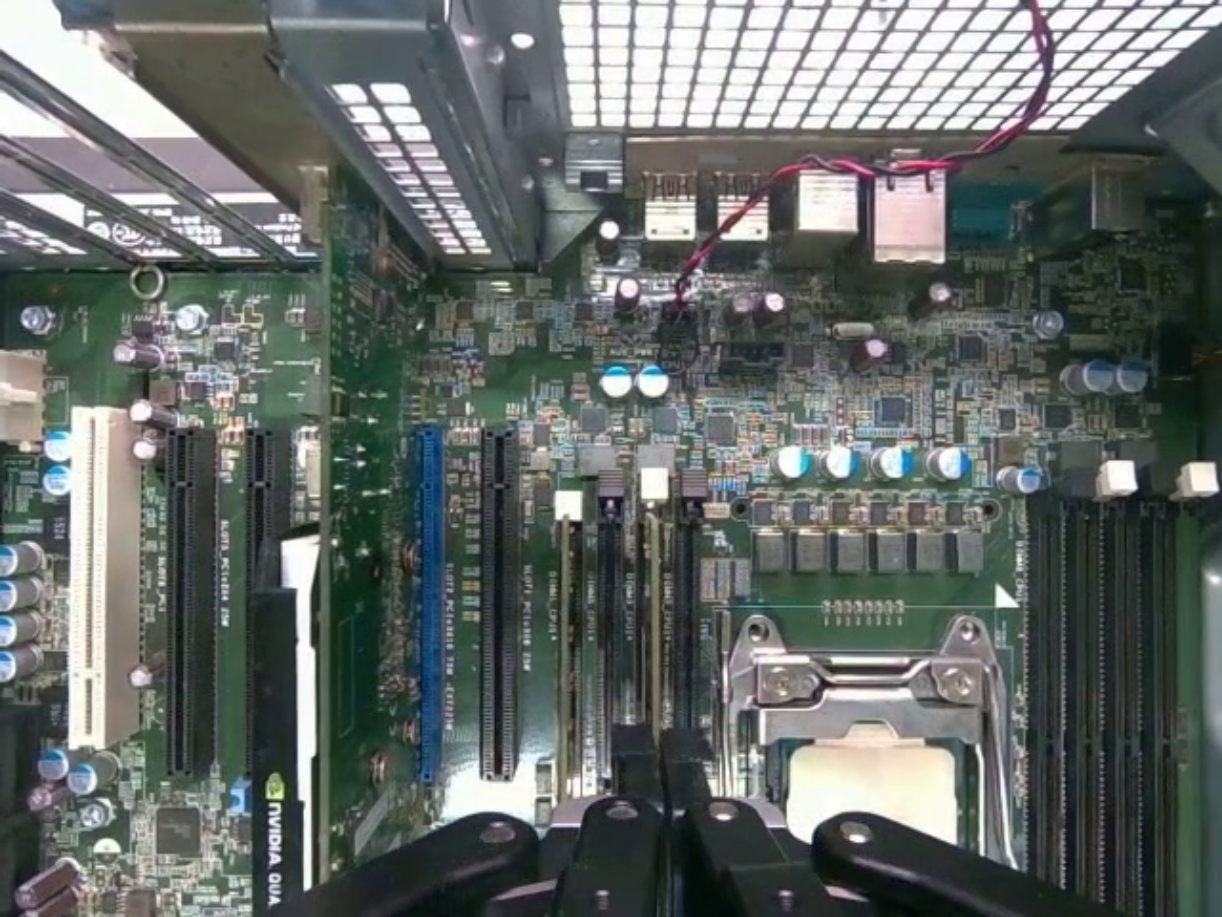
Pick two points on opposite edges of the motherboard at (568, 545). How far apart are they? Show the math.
Physical size ≈ 30.6 cm
Endpoints: (40, 548), (1195, 543)
Size in the image = √((1195 − 40)² + (548 − 543)²) = 1155 px
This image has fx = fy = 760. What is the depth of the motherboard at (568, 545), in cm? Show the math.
Depth = focal length × physical size ÷ size in the image = 760 × 30.6 ÷ 1155 = 20.1 cm
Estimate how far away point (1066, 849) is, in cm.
19.7
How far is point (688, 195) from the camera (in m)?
0.19
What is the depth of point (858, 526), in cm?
20.0
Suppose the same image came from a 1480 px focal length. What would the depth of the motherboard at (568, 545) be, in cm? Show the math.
Depth = focal length × physical size ÷ size in the image = 1480 × 30.6 ÷ 1155 = 39.2 cm
